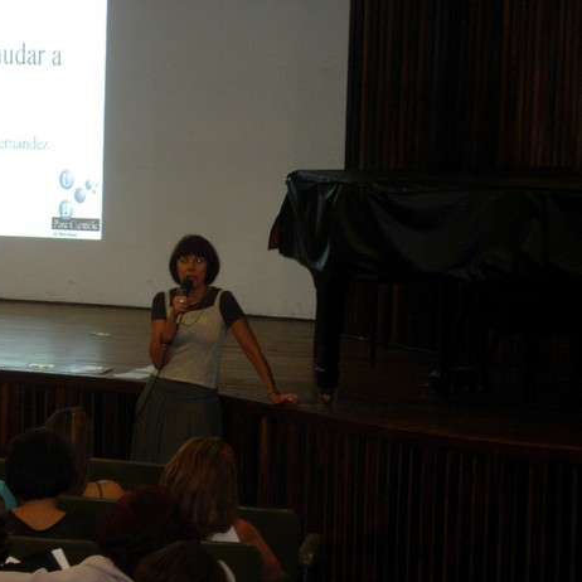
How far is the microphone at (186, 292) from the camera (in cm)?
1207.0
